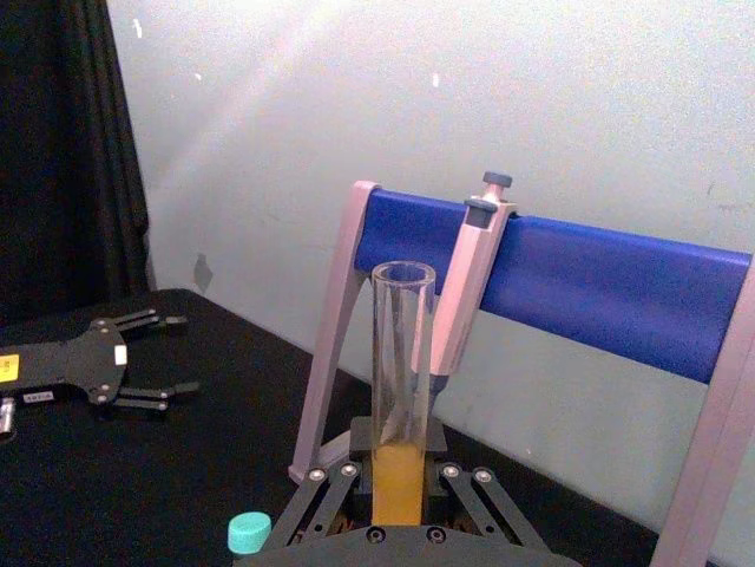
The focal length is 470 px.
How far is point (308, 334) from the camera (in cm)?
67.4
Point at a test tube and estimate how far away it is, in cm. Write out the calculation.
Location: (402, 386)
Endpoints: (373, 393), (428, 393)
Apparent size = 428 - 373 = 55 px
True size ≈ 1.5 cm
Depth = focal length * true size / apparent size = 470 * 1.5 / 55 = 12.8 cm
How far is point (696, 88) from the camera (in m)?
0.315
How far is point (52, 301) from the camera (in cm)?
88.1
